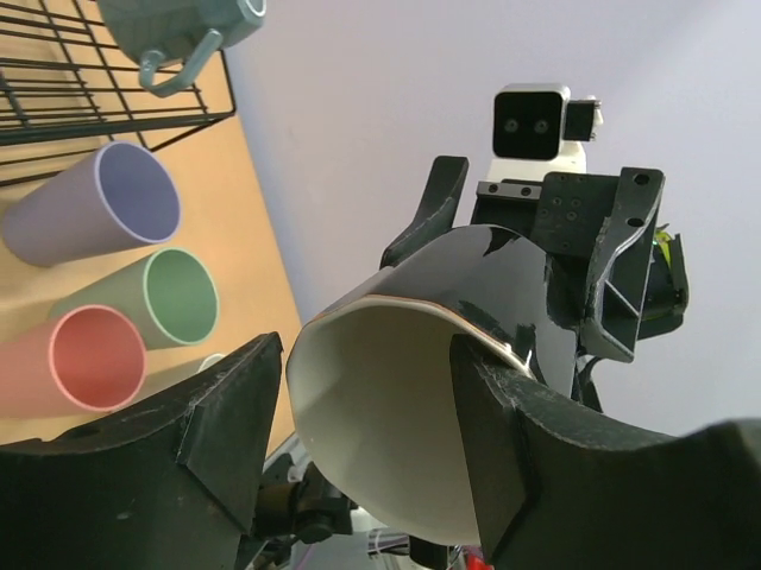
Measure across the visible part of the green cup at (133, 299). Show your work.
Physical span ≈ 6.9 cm
Endpoints: (119, 271), (157, 348)
Span in pixels = √((157 - 119)² + (348 - 271)²) = 86 px
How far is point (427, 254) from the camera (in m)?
0.16
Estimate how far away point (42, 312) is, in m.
0.41
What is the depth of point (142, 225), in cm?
41.6
